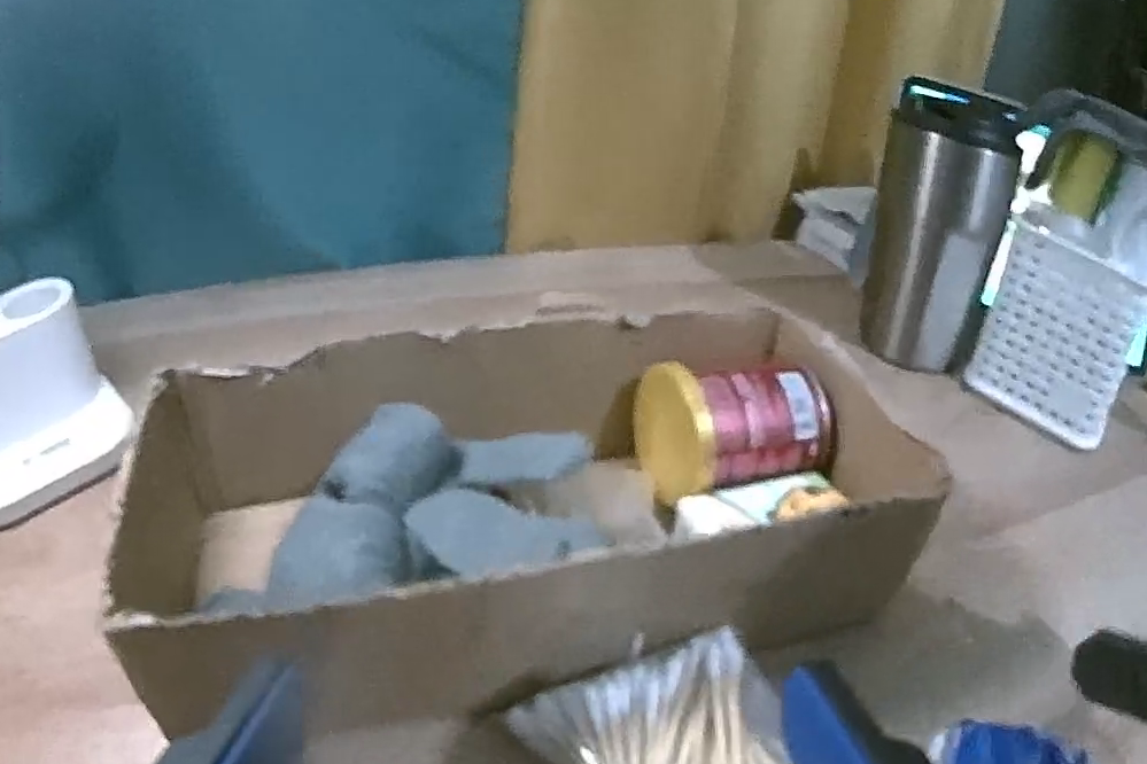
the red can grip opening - 4.3 centimetres
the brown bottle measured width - not in view
